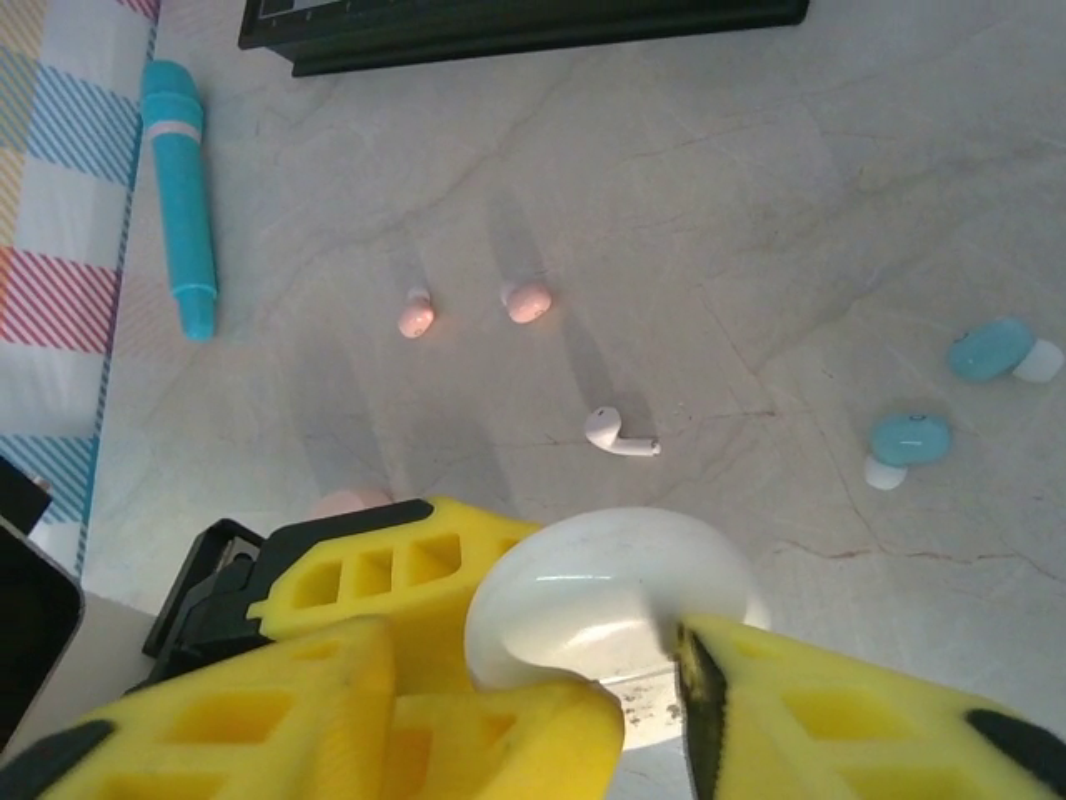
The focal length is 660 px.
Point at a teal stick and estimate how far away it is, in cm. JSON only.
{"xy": [180, 192], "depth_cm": 49.8}
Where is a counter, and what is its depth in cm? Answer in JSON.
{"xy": [800, 217], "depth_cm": 23.6}
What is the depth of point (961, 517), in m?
0.198
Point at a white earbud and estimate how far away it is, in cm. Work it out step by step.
Position in the image: (605, 430)
Endpoints: (588, 415), (645, 456)
Size in pixels = √((645 − 588)² + (456 − 415)²) = 70 px
True size ≈ 2.9 cm
Depth = focal length × true size / size in pixels = 660 × 2.9 / 70 = 27.3 cm
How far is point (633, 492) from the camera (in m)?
0.268
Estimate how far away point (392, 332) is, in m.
0.371
